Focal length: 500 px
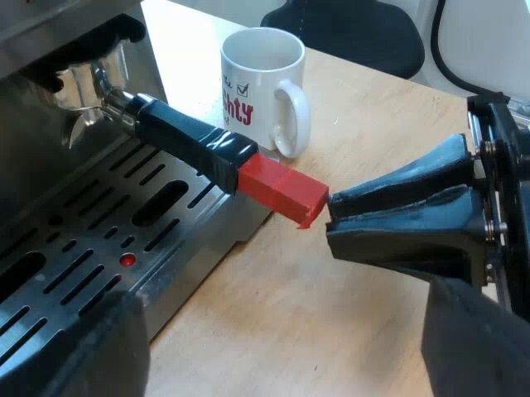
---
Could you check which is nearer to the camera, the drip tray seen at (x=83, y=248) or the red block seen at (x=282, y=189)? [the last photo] red block
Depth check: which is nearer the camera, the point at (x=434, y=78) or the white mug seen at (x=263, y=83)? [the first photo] white mug seen at (x=263, y=83)
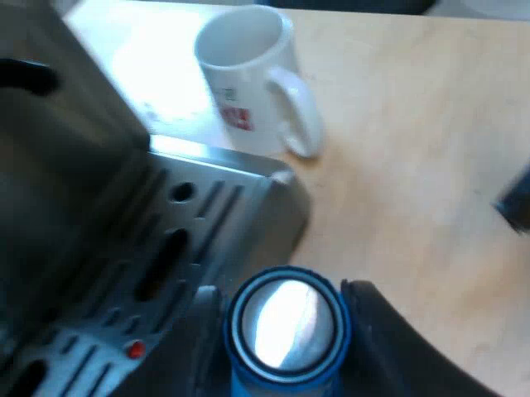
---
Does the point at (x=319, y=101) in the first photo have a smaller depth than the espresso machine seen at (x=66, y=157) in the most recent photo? No.
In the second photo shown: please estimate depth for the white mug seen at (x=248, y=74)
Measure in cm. 37
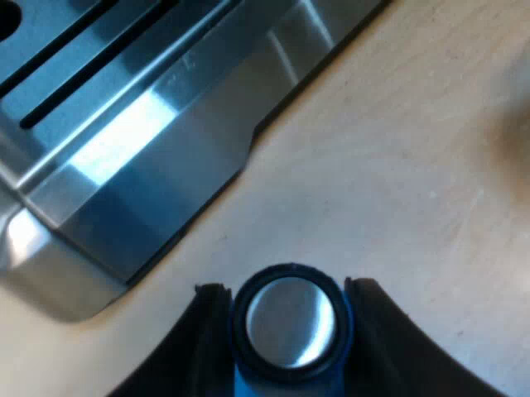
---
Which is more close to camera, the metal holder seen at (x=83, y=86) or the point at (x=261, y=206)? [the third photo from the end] metal holder seen at (x=83, y=86)
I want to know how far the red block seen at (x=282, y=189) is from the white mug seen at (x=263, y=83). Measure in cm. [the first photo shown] 23
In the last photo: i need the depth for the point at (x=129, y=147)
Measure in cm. 14
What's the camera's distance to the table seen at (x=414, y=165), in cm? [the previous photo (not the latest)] 40
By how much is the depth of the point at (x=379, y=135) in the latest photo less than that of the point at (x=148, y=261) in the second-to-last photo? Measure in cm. 13
